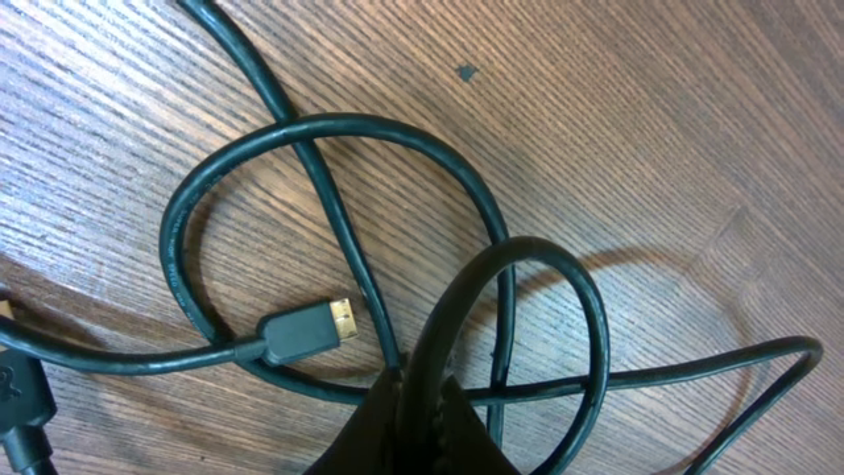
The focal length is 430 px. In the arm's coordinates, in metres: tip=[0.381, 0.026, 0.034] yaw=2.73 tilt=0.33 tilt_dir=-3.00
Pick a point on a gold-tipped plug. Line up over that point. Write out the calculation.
Gold-tipped plug: pixel (310, 329)
Where the gripper would land: (382, 308)
Offset right in the image ≈ -0.022 m
Offset up in the image ≈ -0.001 m
Image right, in the arm's axes = (cos(yaw), sin(yaw)) = (cos(2.73), sin(2.73)) = (-0.916, 0.400)
Image up, in the arm's axes = (-sin(yaw), cos(yaw)) = (-0.400, -0.916)
Move = offset right * image right + offset up * image up = -0.022 * (-0.916, 0.400) + (-0.001) * (-0.400, -0.916) = (0.021, -0.008) m
Target = tip + move = (0.381, 0.026) + (0.021, -0.008) = (0.402, 0.018) m
Distance to move = sqrt(0.021^2 + (-0.008)^2) = 0.022 m
Lined up already (within 0.02 m)? 0.022 >= 0.02, so no
